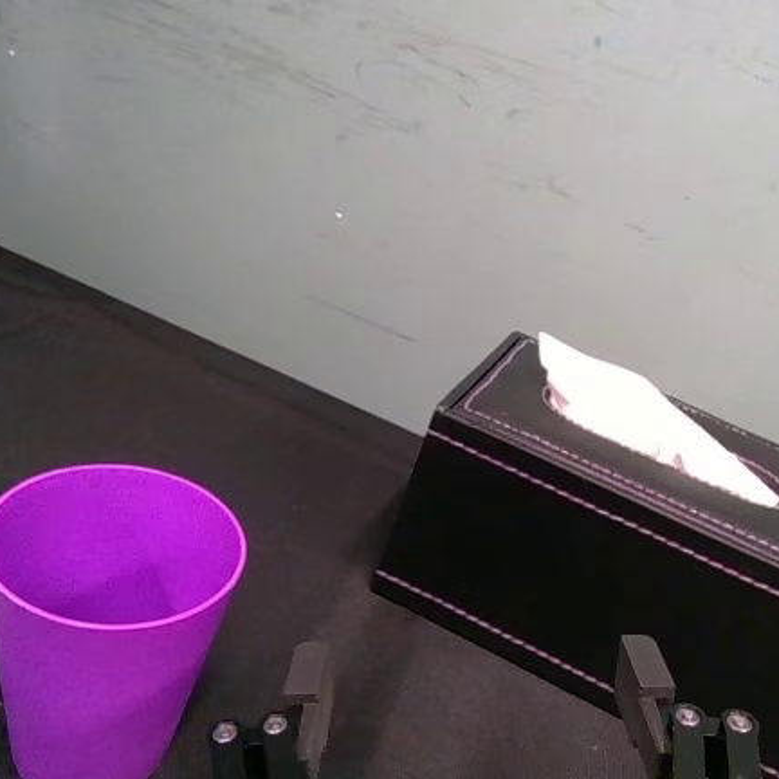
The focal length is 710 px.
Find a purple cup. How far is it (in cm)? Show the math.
Location: (110, 563)
Endpoints: (97, 466), (150, 771)
Size in pixels = √((150 − 97)² + (771 − 466)²) = 310 px
True size ≈ 9.0 cm
Distance from the camera = focal length × true size ÷ size in pixels = 710 × 9.0 ÷ 310 = 20.6 cm
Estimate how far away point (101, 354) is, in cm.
41.3
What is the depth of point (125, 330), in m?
0.45
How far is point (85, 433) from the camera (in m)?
0.35
